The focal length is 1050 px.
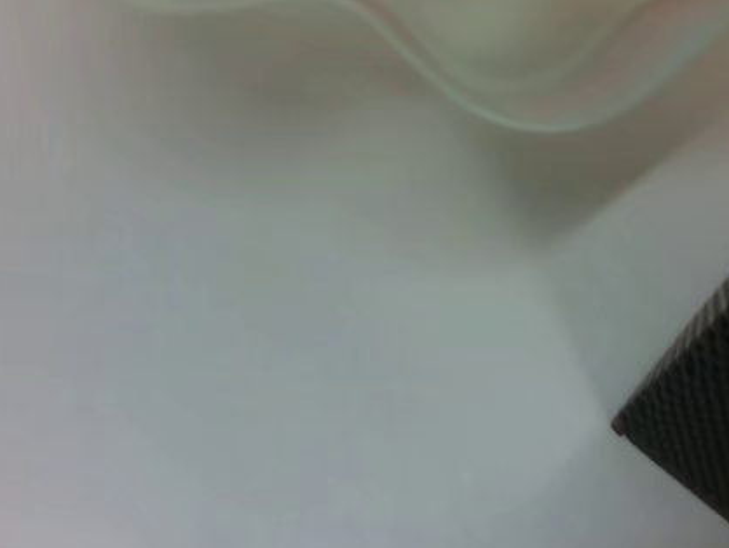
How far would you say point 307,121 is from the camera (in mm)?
228

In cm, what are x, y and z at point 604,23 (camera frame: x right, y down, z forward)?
(5.4, -5.6, 23.6)

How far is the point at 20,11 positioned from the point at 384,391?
11.4 centimetres

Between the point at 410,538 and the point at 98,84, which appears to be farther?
the point at 98,84

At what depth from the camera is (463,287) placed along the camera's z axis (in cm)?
21.5

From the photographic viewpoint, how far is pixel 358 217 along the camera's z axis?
220 mm

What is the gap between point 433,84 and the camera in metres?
0.232

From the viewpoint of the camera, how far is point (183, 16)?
23.7 centimetres

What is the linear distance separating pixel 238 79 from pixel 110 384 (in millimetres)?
71

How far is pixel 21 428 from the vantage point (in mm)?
204

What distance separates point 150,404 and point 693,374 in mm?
102

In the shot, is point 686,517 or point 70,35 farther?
point 70,35

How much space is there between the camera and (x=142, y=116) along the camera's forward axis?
0.748 feet

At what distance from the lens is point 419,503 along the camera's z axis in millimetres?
199

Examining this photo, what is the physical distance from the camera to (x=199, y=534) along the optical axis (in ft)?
0.645

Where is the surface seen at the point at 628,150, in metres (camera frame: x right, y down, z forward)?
(0.057, -0.027, 0.227)

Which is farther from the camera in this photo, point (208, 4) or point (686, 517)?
point (208, 4)

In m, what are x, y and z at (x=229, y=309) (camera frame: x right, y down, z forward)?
(-0.027, 0.007, 0.213)

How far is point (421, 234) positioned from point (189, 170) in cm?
5.0

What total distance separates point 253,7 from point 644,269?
10.2 centimetres

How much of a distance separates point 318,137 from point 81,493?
0.086 metres
